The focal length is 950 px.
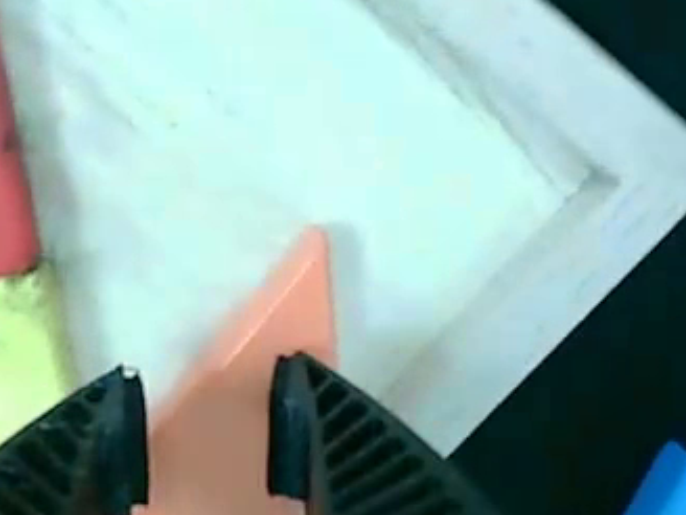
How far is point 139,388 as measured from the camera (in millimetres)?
124

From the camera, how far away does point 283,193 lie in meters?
0.126

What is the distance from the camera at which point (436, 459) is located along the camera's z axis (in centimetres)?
10.9

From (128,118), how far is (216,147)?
12 millimetres

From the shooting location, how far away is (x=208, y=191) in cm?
12.4

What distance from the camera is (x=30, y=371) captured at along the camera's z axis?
0.126 meters

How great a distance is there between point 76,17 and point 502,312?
0.069 meters

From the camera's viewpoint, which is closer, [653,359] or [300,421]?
[300,421]

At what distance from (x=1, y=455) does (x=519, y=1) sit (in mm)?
82

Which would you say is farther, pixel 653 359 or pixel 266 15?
pixel 653 359

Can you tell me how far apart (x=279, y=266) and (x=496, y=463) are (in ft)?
0.152

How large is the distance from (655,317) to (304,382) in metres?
0.053

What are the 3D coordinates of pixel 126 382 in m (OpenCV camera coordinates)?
(-0.028, 0.016, 0.121)

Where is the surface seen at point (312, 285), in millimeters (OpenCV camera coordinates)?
(-4, 4, 129)

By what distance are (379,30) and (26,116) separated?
46mm

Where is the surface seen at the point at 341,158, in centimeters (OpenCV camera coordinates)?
(0.0, -1.3, 12.6)

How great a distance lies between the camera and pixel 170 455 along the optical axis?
0.438ft

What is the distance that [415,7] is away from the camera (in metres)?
0.119

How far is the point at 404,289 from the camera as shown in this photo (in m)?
0.133

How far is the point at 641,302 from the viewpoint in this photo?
14.1cm
